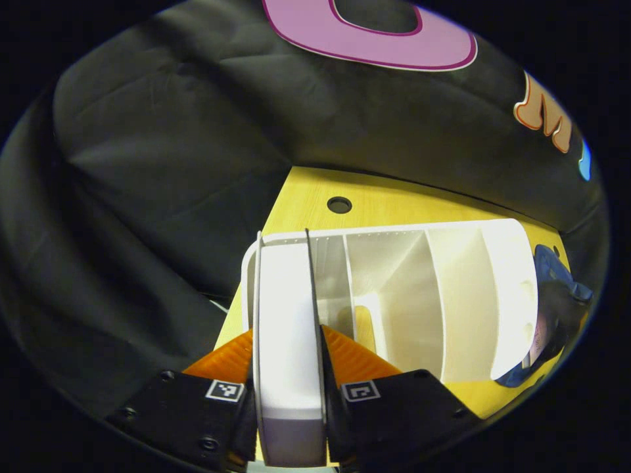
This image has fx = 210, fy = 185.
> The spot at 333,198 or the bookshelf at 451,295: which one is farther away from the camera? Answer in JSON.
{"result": "spot at 333,198"}
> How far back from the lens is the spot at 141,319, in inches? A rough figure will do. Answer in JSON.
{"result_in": 14}
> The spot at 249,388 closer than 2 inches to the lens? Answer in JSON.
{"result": false}
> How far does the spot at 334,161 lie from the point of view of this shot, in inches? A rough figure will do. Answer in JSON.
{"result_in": 17}
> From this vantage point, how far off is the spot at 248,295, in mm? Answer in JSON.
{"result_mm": 140}
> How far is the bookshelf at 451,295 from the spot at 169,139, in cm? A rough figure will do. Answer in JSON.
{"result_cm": 51}
